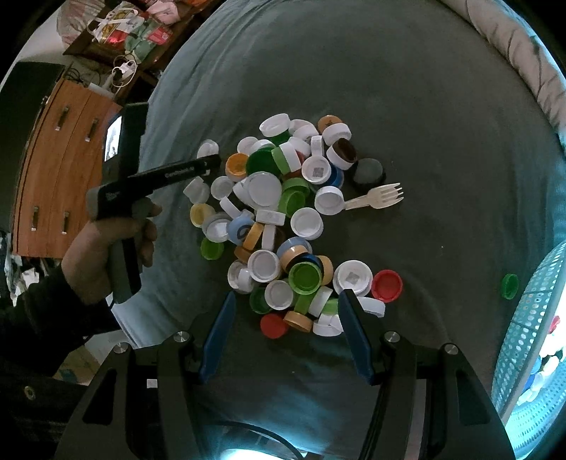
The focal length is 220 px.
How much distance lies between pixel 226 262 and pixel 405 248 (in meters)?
0.197

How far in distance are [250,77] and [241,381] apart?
0.439 metres

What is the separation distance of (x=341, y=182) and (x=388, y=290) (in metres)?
0.117

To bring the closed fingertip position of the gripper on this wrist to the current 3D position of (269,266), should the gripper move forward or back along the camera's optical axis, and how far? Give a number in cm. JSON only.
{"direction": "forward", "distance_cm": 8.0}

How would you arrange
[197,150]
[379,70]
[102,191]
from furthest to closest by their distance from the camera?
[197,150] > [379,70] > [102,191]

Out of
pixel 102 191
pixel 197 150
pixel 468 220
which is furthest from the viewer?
pixel 197 150

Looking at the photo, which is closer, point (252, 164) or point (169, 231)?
point (252, 164)

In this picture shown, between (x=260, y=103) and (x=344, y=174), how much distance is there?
15.8cm

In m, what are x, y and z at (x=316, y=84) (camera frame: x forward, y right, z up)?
(0.232, 0.042, 0.200)

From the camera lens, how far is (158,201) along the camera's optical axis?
304mm

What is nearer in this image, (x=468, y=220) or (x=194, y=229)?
(x=468, y=220)

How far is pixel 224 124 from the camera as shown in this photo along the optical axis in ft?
0.901

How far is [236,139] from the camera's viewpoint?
26.5cm

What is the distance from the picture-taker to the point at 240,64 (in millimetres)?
281

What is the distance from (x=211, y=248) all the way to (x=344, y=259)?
0.151 m

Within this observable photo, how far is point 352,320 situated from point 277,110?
0.259 m

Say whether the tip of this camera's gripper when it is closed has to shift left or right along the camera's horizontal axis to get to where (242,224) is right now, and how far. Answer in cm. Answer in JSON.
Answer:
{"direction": "left", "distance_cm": 4.2}

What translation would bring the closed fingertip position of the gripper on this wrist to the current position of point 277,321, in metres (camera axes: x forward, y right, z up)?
(0.084, -0.008, -0.052)

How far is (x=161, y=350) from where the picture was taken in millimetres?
67

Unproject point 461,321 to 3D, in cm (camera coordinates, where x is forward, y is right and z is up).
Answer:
(15.8, 18.7, -8.9)

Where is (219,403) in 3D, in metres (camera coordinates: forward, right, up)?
(0.239, -0.096, -0.247)

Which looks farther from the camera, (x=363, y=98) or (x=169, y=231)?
(x=169, y=231)

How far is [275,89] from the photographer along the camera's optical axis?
0.252 metres

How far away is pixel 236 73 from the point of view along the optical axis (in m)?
0.281

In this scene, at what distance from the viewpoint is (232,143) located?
266 millimetres

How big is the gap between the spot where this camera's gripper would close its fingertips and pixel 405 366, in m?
0.083

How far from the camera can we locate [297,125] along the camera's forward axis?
0.220m
